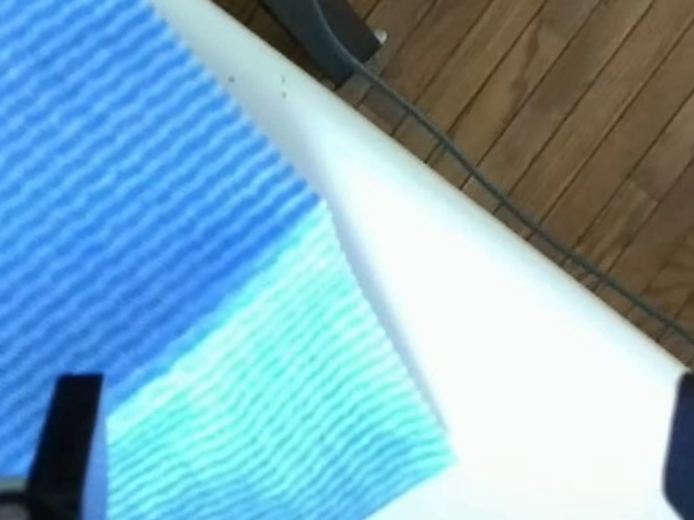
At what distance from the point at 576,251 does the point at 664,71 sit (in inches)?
9.92

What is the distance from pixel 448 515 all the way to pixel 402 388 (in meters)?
0.07

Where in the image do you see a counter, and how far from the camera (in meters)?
(500,401), 0.424 meters

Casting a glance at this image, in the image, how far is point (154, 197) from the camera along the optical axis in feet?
1.10

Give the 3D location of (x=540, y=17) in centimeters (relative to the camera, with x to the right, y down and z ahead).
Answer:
(23.7, -30.3, 137.0)

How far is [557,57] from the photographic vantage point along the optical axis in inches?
54.32

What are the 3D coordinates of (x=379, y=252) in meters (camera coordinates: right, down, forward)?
(0.012, -0.003, 0.406)

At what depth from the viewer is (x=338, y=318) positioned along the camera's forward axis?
1.215ft

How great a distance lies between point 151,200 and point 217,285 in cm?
3.5

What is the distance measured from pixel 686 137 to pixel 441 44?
0.34 meters

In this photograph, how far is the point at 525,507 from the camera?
0.43 meters

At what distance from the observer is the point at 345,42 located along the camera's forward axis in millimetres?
1177

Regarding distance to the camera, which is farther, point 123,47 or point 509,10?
point 509,10

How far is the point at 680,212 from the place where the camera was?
1434 mm

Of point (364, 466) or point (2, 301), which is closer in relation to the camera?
point (2, 301)

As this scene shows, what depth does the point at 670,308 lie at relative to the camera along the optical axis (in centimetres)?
144.2

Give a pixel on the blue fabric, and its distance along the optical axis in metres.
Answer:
(23,187), 0.326 metres

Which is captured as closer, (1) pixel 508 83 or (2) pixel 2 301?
(2) pixel 2 301

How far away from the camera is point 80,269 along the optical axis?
1.080 feet
